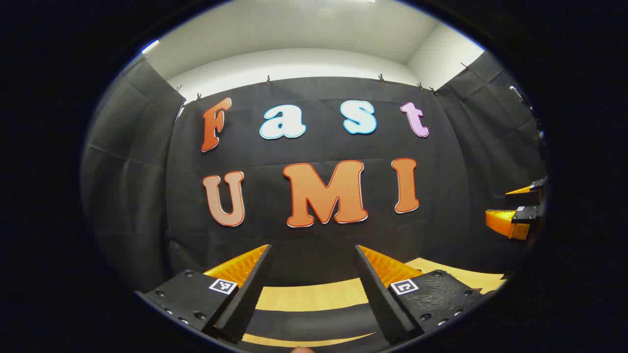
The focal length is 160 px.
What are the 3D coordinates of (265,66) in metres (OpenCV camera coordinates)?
(-0.338, -0.910, 0.797)

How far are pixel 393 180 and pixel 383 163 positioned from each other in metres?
0.091

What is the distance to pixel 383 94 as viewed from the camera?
2.315 feet

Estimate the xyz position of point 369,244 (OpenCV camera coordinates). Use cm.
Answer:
(25.4, 33.1, 62.3)

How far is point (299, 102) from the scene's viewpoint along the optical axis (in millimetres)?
728

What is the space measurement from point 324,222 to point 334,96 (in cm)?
73.1

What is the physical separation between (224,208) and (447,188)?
1120 mm

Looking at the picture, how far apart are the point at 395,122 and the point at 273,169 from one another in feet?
2.149

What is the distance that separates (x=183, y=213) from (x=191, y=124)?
641 millimetres

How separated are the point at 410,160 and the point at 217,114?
3.571 ft

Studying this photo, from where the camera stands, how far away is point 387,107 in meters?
0.672

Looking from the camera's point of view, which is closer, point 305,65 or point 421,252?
point 421,252

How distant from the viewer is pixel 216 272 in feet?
0.240

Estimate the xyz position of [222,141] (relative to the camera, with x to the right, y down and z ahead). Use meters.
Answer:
(-0.490, -0.233, 0.724)

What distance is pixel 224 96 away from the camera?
0.754 m

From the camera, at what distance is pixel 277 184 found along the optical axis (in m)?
0.713

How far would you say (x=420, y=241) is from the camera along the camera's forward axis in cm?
55.8

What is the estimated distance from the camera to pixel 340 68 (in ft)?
2.626

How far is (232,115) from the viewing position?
0.736 metres
